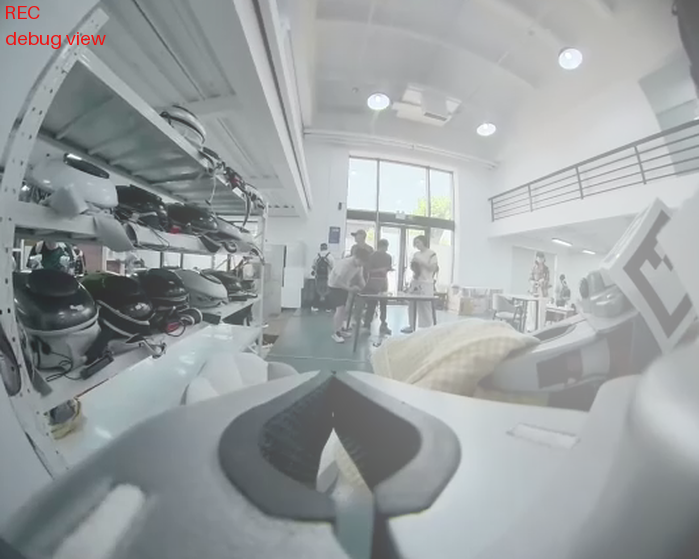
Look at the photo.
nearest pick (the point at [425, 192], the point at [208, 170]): point at [208, 170]
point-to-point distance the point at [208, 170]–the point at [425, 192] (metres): 6.03
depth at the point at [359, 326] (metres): 2.49
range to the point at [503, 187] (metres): 4.85
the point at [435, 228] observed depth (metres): 5.70
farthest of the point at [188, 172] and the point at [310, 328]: point at [310, 328]
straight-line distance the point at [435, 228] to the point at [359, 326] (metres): 4.57
